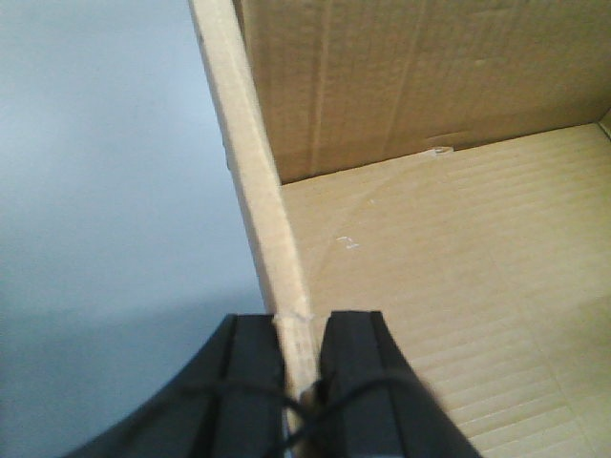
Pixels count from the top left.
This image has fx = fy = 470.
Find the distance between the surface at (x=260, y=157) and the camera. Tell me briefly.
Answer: Approximately 11.4cm.
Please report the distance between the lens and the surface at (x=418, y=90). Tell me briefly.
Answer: Maybe 30.0cm.
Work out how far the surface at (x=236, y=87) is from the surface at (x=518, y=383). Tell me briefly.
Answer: Roughly 25.5cm in a straight line.
